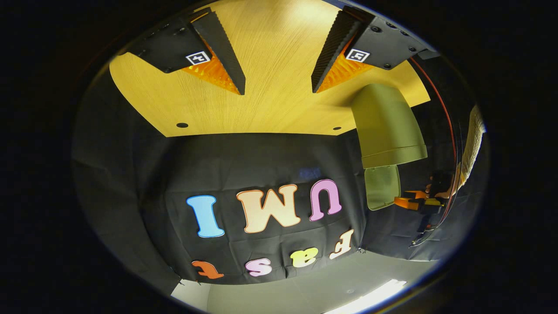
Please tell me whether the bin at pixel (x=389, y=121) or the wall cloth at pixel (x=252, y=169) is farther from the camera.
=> wall cloth
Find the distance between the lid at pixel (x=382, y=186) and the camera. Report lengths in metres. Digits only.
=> 0.432
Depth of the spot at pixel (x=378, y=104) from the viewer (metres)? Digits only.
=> 0.337
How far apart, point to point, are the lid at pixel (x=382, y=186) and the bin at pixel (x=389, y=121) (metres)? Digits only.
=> 0.303
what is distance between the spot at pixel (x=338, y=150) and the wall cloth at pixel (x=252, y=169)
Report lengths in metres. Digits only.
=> 0.662
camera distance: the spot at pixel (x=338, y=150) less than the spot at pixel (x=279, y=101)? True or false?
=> false
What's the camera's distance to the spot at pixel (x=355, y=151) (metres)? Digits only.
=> 1.126
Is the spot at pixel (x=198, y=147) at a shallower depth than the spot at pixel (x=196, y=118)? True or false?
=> false
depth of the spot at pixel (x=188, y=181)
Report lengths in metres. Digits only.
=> 0.593
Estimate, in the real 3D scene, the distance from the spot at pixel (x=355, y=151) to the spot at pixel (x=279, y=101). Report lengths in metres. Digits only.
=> 0.966
